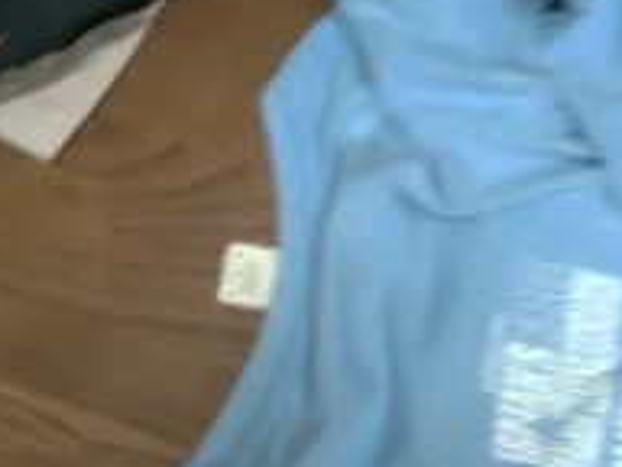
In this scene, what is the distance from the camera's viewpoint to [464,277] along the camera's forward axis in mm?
457

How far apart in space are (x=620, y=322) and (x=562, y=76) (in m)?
0.114

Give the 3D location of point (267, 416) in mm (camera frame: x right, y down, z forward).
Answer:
(-17, 78, 453)

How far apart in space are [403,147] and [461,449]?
13.4cm

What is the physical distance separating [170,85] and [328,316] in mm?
125

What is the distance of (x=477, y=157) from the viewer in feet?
1.523

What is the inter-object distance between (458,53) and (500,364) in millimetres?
140

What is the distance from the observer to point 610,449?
17.29 inches

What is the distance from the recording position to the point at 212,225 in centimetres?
47.0

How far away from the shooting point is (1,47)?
41.6 cm

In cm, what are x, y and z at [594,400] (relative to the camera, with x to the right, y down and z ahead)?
(12.3, 7.2, 44.3)

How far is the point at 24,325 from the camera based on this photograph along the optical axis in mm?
467

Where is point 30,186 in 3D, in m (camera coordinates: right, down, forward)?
(-0.119, -0.020, 0.478)

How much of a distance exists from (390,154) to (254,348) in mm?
103

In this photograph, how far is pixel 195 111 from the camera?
480 millimetres

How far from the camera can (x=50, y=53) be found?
0.427 meters

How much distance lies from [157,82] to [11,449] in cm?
16.9

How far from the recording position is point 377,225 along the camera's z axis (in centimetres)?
46.2
